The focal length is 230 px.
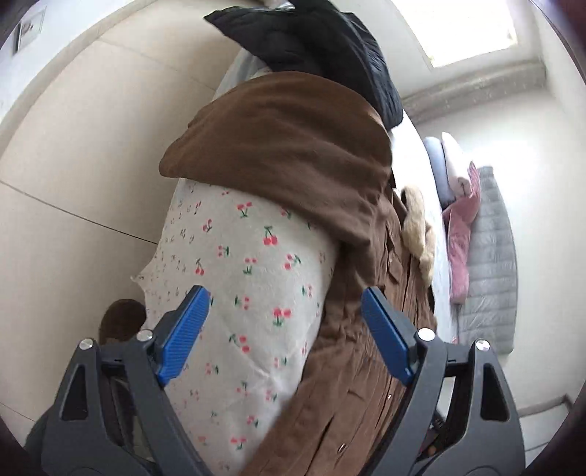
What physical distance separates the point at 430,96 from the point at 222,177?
2.64 meters

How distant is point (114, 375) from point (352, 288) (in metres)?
0.19

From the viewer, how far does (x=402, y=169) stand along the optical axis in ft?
1.75

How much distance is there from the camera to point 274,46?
0.794 feet

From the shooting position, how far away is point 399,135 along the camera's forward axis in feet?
2.09

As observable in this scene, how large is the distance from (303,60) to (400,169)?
1.293ft

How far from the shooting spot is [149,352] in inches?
2.44

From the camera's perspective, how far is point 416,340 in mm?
67

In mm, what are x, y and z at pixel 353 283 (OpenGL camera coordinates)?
(63, -44, -200)

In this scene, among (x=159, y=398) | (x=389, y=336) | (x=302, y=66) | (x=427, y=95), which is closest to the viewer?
(x=159, y=398)

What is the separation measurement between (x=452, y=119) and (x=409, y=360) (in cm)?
289.7

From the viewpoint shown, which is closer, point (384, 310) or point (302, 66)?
point (384, 310)

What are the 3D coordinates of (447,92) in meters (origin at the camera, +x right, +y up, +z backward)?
(1.725, 1.527, -1.582)

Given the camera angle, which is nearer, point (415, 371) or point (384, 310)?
point (415, 371)

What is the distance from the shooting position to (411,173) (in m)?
0.61

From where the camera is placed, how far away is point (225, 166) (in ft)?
0.61

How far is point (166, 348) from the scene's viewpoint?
64 mm

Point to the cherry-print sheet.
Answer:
[238,278]
